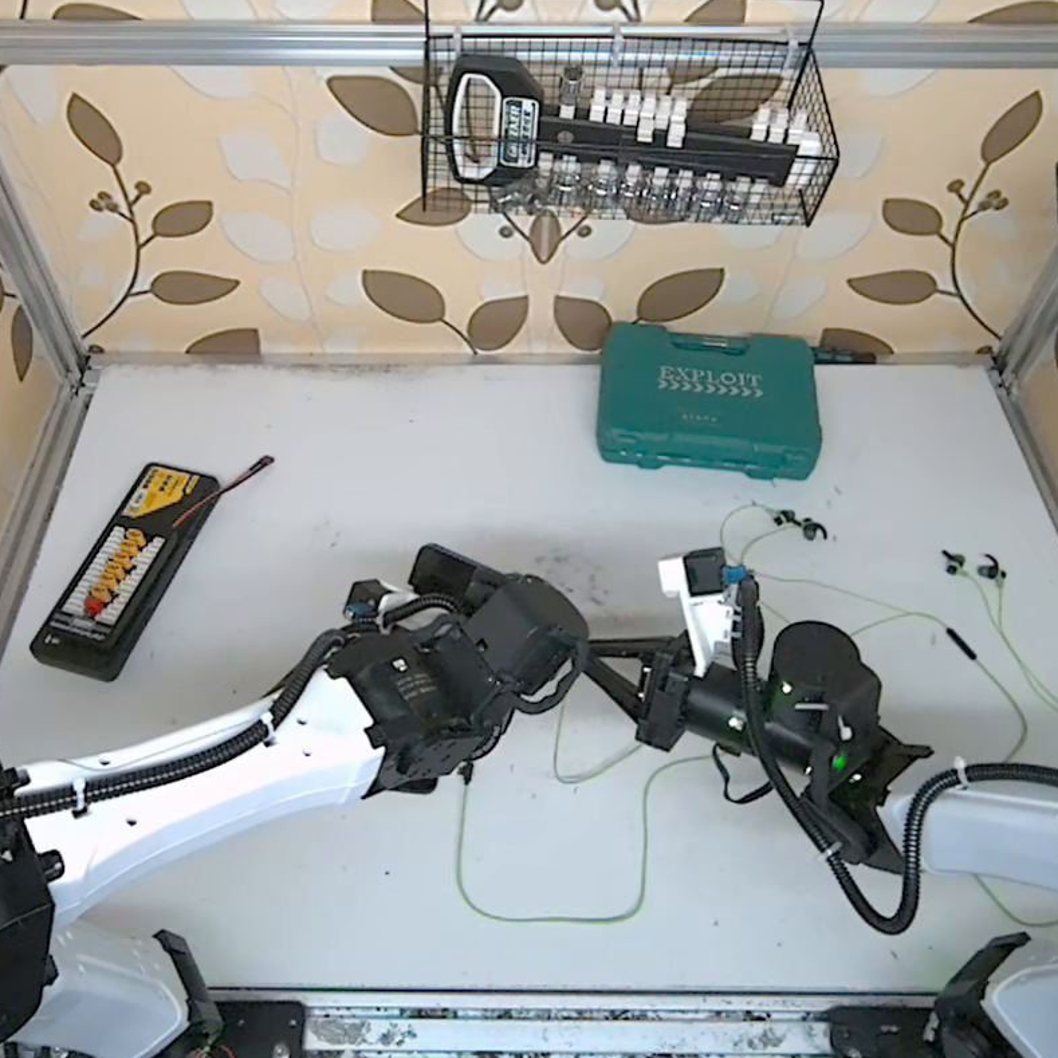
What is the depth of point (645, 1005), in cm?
78.6
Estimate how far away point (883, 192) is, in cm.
107.3
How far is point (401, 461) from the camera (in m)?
1.142
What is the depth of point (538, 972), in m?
0.796
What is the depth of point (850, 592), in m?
1.024
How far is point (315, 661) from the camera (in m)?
0.548
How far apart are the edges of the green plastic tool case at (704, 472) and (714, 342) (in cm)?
17.9
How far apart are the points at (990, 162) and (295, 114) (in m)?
0.737
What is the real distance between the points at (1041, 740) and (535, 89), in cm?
75.7
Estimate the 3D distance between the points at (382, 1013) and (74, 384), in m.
0.832
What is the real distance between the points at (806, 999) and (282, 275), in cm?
90.6
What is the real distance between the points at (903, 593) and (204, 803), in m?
0.794
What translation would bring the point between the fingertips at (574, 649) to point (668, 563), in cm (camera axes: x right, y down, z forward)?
6.6, -7.6, -5.7
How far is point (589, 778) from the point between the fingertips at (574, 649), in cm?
16.5
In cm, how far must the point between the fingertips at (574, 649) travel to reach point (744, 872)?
25.1
